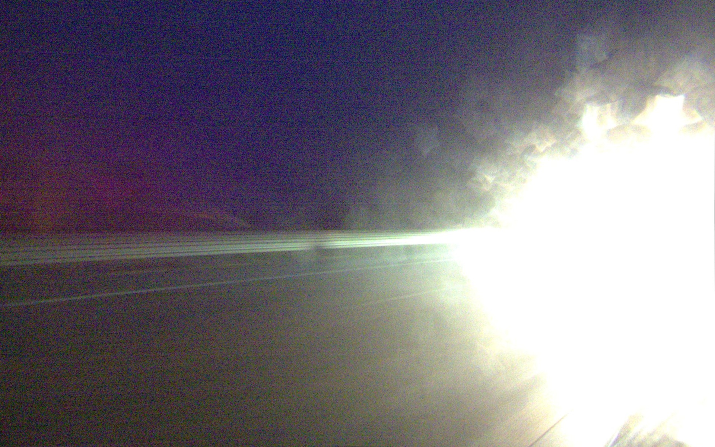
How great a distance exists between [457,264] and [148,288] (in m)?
9.72

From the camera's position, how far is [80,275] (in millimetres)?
9826

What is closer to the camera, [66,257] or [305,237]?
[66,257]

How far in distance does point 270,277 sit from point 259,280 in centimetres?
39

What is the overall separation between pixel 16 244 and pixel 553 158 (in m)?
11.6

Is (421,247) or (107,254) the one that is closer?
(107,254)

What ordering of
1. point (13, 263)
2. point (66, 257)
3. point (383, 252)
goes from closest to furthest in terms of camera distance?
point (13, 263), point (66, 257), point (383, 252)

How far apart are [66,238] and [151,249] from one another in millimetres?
1999

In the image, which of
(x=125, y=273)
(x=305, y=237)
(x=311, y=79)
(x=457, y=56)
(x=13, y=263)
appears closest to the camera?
(x=457, y=56)

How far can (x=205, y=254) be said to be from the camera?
11.9m

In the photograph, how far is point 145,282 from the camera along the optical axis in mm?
10782

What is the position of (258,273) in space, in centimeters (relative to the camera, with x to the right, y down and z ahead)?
(-260, 144, 1015)

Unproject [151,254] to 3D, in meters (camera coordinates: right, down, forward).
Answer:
(-5.93, 1.00, 10.87)

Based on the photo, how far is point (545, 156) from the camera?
249cm

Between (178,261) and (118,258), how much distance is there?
1.66 meters

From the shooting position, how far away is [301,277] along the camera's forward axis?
9620mm

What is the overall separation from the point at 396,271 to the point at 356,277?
174 centimetres

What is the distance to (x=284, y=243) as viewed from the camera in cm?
1379

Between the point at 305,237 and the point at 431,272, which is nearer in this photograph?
the point at 431,272

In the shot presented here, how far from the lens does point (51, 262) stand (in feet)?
31.1

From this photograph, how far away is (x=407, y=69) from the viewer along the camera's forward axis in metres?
1.27

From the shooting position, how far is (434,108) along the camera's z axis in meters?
1.10

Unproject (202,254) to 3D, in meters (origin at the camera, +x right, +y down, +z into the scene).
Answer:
(-4.85, 1.09, 11.92)
